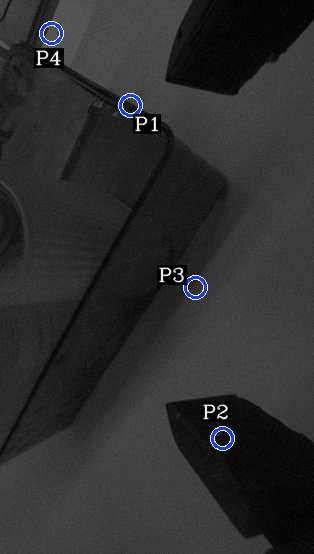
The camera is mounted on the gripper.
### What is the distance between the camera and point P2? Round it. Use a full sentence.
From the viewpoint of this photo, point P2 is 7 cm away.

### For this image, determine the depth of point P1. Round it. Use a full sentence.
Relative to the camera, point P1 sits at a depth of 15 cm.

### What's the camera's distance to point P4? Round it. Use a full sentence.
Along the camera's viewing axis, point P4 is 32 cm out.

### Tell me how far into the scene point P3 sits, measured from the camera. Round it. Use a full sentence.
Point P3 has a depth from the camera of 21 cm.

